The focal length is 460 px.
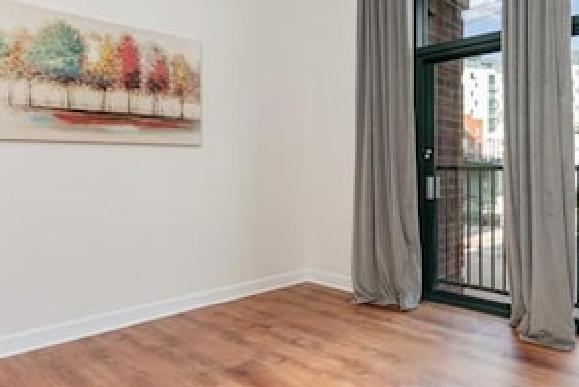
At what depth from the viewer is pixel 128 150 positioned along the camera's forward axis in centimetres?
334

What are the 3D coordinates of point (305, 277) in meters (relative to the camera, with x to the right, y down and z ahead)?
(0.21, 0.75, 4.23)

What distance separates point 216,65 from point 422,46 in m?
1.56

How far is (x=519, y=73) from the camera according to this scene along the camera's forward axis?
2368mm

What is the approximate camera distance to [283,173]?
410cm

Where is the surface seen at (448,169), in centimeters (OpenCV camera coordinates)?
(124, -18, 329)

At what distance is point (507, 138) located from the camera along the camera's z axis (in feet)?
8.04

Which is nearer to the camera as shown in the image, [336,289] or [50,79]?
[50,79]

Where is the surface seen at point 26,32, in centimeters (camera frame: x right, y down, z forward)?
(-138, -91, 298)

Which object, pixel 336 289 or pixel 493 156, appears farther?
pixel 336 289

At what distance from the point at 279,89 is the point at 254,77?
25cm

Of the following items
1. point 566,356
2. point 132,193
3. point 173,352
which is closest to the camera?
point 566,356

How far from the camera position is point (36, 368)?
9.03 ft

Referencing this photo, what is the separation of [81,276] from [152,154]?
864mm

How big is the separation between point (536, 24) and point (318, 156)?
2.20 meters

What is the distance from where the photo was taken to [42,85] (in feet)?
9.95

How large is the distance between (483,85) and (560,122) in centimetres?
91

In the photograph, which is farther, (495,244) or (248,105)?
(248,105)

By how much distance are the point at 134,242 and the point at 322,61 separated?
204 centimetres

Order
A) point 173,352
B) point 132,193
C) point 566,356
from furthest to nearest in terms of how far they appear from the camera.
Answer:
1. point 132,193
2. point 173,352
3. point 566,356

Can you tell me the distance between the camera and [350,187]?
12.4 ft

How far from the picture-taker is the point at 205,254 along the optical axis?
369 cm

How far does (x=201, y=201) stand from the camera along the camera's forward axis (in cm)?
366
